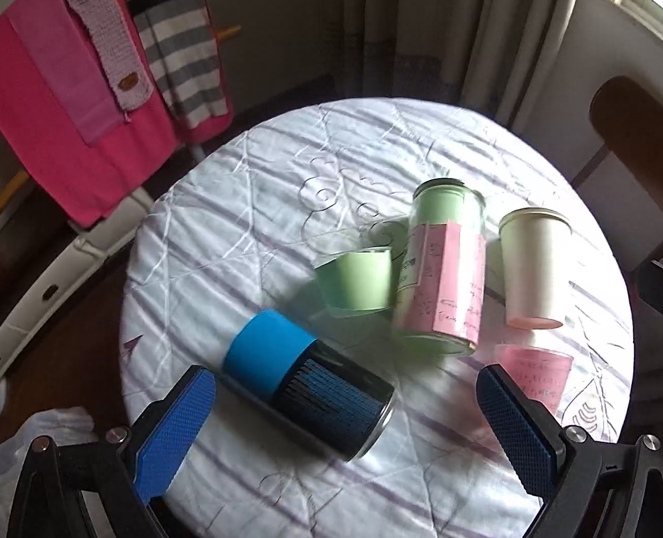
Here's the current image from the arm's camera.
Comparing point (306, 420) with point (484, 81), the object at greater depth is point (484, 81).
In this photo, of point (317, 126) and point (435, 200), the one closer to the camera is point (435, 200).
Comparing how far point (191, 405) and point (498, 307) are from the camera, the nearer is point (191, 405).
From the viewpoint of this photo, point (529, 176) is 31 cm away.
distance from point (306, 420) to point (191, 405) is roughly 11 cm
